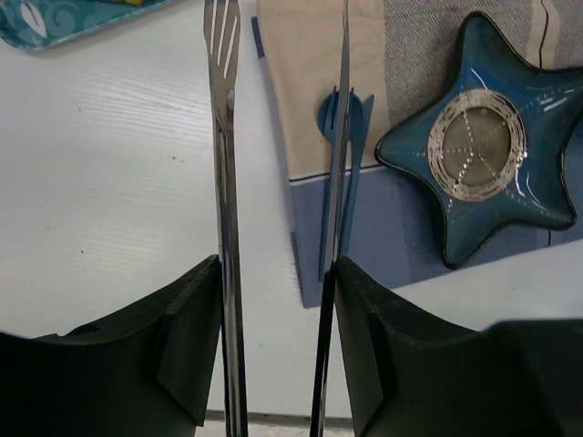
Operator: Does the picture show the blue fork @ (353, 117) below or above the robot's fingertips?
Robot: above
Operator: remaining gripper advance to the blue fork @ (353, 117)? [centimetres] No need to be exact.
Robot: 19
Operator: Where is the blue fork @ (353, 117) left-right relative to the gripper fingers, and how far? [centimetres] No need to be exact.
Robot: right 6
